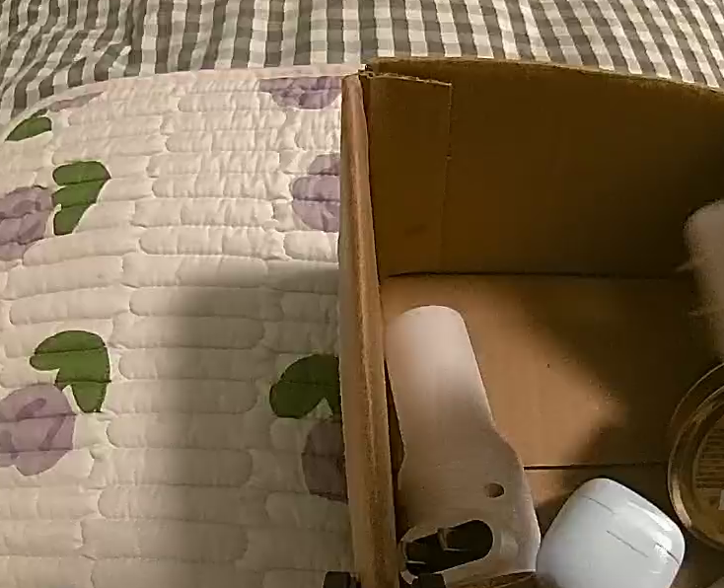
Find the depth of the floral quilted mat at [129, 377]. Give it in m. Leave out the unit. 0.225
Next: point [481, 116] or the white earbud case at [613, 554], which is closer to the camera? white earbud case at [613, 554]
Depth difference? point [36, 79] vs. point [466, 128]. Give it in m. Leave out the unit. 0.140
What's the length of the vector from the white earbud case at [613, 554] to point [307, 269] (m)? Leave out the unit. 0.154
Find the distance between the cardboard box at [563, 180] and the camera. Give it in m. Leave out the unit. 0.199
Work out which of point [591, 22] and point [183, 416] is closer to the camera. point [183, 416]
Give an estimate of the distance between the cardboard box at [563, 180] and point [36, 79]. Give it in m. Leave out the unit. 0.316
distance from camera to point [307, 269] (m)? Leave out the unit. 0.241
